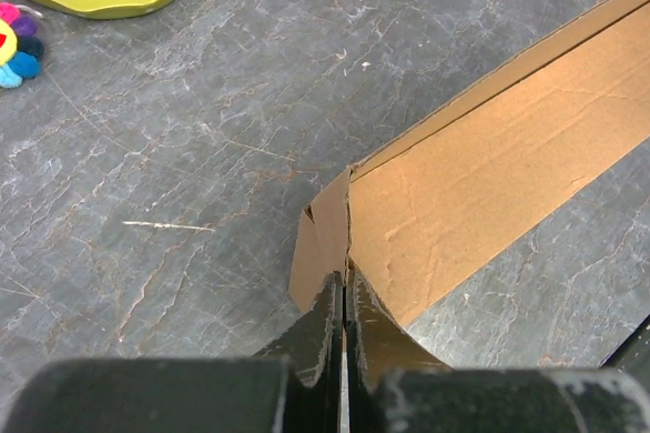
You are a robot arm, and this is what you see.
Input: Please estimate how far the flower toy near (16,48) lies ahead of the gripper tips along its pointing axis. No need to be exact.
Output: About 24cm.
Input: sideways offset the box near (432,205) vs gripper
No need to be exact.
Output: 4cm right to line up with the box near (432,205).
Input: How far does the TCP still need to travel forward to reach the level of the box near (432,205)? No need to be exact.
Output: Around 5cm forward.
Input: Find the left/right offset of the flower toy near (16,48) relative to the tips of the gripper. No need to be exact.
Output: 25cm left, more or less.
